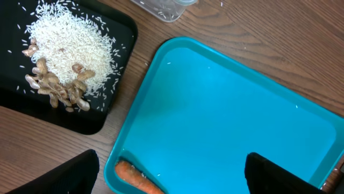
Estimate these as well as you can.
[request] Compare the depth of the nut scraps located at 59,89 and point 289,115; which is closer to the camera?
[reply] The nut scraps located at 59,89 is the nearer one.
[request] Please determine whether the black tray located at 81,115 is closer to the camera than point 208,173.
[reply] yep
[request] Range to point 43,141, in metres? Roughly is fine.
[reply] Point 43,141 sits about 0.30 metres away.
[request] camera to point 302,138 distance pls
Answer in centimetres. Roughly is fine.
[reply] Looks like 34 centimetres.
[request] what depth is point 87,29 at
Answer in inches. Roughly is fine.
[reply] The depth is 11 inches.
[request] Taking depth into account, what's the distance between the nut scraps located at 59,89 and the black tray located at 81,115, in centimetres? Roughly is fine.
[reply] It's about 5 centimetres.
